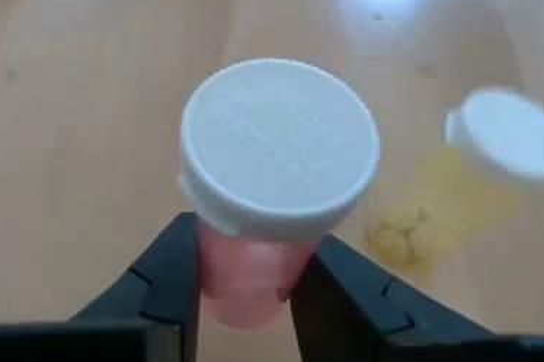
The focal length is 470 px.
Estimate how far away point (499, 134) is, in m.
0.116
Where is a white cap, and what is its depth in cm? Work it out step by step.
Location: (281, 140)
Edges: (180, 141), (377, 158)
Span in the image = √((377 − 180)² + (158 − 141)²) = 198 px
Physical span ≈ 2.9 cm
Distance from the camera = focal length × physical span ÷ span in the image = 470 × 2.9 ÷ 198 = 6.9 cm
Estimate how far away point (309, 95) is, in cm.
7.3
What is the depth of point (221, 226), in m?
0.070
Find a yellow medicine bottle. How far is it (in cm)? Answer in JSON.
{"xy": [504, 154], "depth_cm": 11.5}
